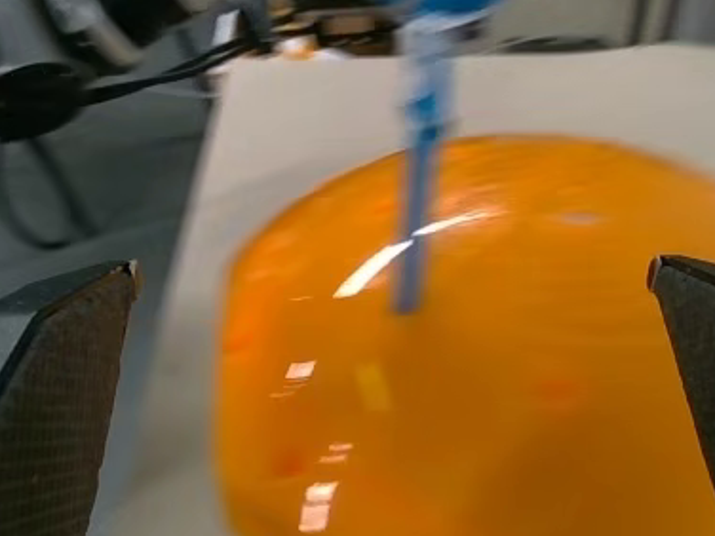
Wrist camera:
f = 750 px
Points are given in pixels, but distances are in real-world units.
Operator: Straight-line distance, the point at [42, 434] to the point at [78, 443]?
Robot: The distance is about 0.9 centimeters.
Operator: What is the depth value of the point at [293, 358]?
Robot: That's 15.3 centimeters.
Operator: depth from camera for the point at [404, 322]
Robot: I'd say 14.3 centimeters.
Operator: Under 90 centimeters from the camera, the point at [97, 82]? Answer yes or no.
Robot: yes
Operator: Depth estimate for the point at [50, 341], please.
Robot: Around 7.5 centimeters.
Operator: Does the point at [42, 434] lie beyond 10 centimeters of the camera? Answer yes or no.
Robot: no
